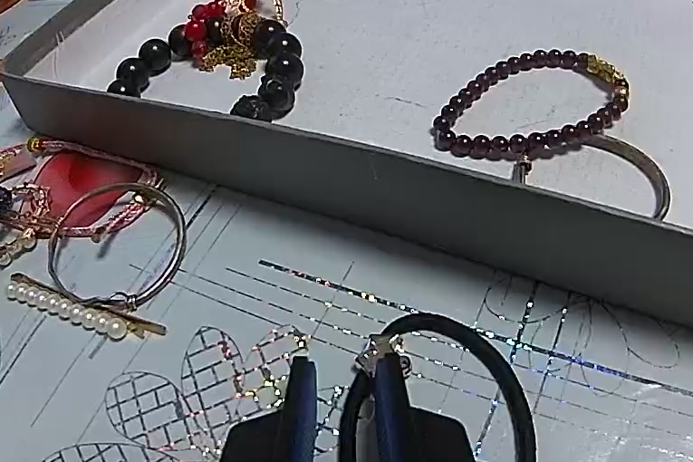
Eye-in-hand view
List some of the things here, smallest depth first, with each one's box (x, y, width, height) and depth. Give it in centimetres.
1. dark red bead bracelet: [432, 49, 198, 112], 16.2 cm
2. red apple: [35, 152, 105, 75], 20.2 cm

